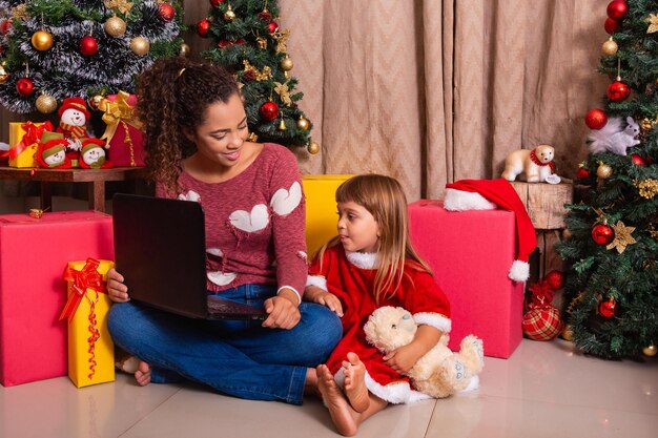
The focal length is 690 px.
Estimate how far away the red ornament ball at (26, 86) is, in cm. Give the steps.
Edges: (25, 77), (25, 96)
Actual size ≈ 6.2 cm
Size in pixels = 96 − 77 = 19 px
Distance from the camera = focal length × actual size / size in pixels = 690 × 6.2 / 19 = 225.2 cm
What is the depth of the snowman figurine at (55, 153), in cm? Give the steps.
Edges: (36, 160), (70, 160)
Actual size ≈ 10.7 cm
Size in pixels = 70 − 36 = 34 px
Distance from the camera = focal length × actual size / size in pixels = 690 × 10.7 / 34 = 217.1 cm
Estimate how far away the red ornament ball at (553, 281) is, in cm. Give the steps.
Edges: (554, 270), (554, 291)
Actual size ≈ 6.3 cm
Size in pixels = 291 − 270 = 21 px
Distance from the camera = focal length × actual size / size in pixels = 690 × 6.3 / 21 = 207.0 cm
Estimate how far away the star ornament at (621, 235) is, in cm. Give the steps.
Edges: (620, 220), (620, 253)
Actual size ≈ 8.9 cm
Size in pixels = 253 − 220 = 33 px
Distance from the camera = focal length × actual size / size in pixels = 690 × 8.9 / 33 = 186.1 cm
